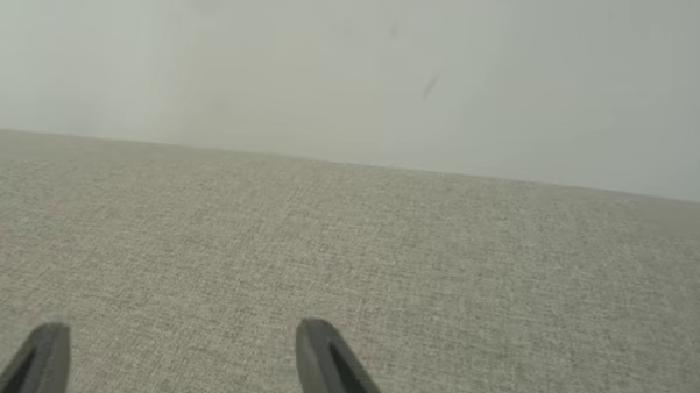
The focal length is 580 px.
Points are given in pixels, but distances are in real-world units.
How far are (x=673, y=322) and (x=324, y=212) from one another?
126 mm

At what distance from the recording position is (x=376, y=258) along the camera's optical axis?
220 mm

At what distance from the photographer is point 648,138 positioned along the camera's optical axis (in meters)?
0.447

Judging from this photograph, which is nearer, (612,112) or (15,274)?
(15,274)

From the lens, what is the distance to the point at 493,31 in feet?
1.426

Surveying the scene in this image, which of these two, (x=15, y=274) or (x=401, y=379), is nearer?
(x=401, y=379)

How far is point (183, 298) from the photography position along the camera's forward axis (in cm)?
18.3

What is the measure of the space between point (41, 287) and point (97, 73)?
36.5cm

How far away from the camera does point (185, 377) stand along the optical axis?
0.152 meters

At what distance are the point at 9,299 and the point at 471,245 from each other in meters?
0.171

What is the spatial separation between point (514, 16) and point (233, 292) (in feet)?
1.029

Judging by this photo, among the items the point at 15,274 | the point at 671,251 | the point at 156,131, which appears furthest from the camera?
the point at 156,131

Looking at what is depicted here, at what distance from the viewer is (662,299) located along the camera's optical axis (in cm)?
21.4

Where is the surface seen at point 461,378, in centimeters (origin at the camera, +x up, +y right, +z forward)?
(-5.1, 3.0, 16.5)

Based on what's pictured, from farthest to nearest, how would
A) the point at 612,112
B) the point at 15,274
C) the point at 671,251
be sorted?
the point at 612,112, the point at 671,251, the point at 15,274

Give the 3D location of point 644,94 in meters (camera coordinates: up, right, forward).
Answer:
(0.063, 0.184, 0.436)

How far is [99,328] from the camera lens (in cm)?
16.5

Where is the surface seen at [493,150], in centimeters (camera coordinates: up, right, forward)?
(3.1, 10.1, 46.8)

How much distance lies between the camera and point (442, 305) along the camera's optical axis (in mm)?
196

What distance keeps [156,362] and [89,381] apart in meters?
0.020

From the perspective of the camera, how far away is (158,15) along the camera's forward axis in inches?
18.32

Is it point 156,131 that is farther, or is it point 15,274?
point 156,131

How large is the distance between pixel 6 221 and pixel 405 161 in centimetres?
32.2
